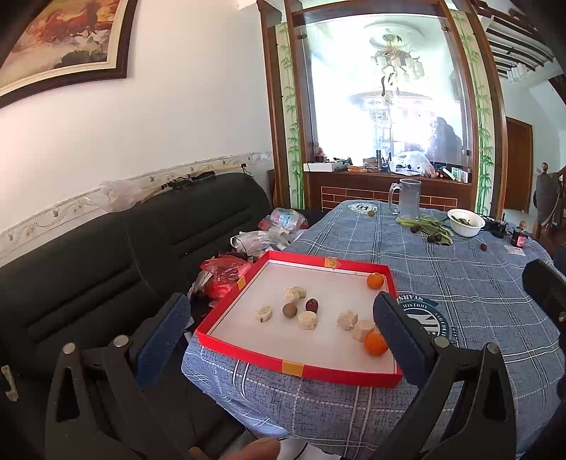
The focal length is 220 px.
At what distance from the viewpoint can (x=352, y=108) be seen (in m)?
1.34

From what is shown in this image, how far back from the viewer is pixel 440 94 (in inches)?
36.74

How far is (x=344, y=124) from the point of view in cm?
143.4

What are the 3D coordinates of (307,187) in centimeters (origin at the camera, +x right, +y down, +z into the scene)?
(19.9, -34.5, 158.2)

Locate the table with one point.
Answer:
[477, 283]

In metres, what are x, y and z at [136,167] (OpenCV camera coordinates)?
(-0.770, -0.354, 0.935)

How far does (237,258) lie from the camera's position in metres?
0.91

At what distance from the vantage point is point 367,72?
114.5 centimetres

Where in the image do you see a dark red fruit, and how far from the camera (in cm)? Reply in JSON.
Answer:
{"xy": [311, 305], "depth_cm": 31.5}

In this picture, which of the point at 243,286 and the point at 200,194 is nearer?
the point at 243,286

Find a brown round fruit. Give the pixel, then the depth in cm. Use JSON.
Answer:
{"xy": [289, 310], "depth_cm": 30.4}

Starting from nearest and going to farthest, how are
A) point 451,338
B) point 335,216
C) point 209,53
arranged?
1. point 451,338
2. point 335,216
3. point 209,53

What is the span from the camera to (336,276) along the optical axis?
1.368ft

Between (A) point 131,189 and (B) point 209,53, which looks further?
(B) point 209,53

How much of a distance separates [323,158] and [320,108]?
0.42 meters

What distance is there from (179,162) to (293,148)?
35.88 inches

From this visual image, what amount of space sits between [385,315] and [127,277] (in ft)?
3.00

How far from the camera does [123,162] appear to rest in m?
0.87

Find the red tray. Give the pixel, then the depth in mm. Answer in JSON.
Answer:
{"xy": [244, 350], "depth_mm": 222}

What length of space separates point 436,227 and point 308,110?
1.32 metres

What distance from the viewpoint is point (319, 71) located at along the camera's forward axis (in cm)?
133.1
